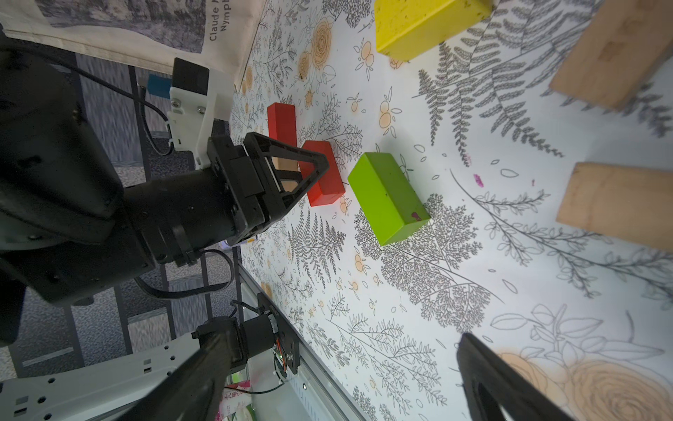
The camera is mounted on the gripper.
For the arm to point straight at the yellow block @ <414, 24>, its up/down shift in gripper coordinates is 12 centimetres up.
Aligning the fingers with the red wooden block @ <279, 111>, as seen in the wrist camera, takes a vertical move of 6 centimetres up.
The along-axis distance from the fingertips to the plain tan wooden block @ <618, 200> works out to 2 centimetres.
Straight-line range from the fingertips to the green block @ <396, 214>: 9 centimetres.
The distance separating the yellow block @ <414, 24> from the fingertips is 16 centimetres.
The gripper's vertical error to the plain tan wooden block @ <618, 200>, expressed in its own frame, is 5 centimetres up.
